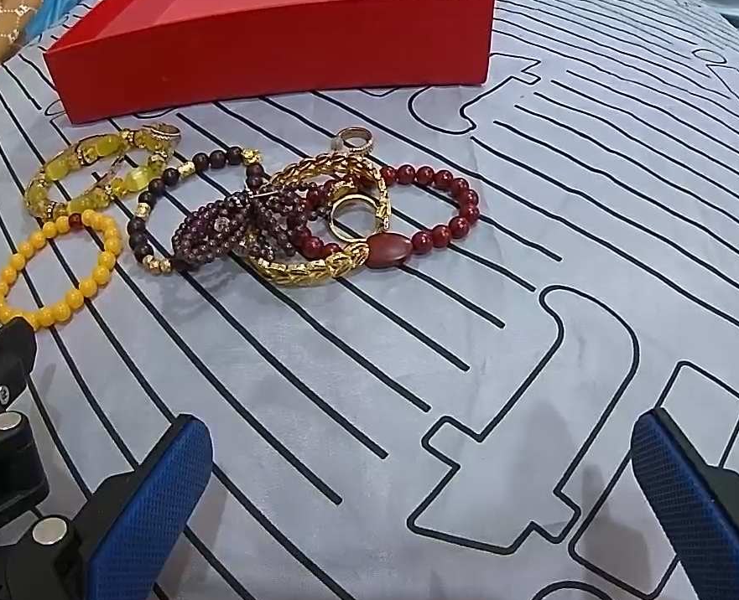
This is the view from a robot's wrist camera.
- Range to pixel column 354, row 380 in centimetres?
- 15.5 centimetres.
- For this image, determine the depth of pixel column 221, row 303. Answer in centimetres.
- 17.7 centimetres.
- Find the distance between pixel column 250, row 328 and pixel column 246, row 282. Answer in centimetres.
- 2.0 centimetres.
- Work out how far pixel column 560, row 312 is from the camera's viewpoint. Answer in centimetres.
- 16.4 centimetres.
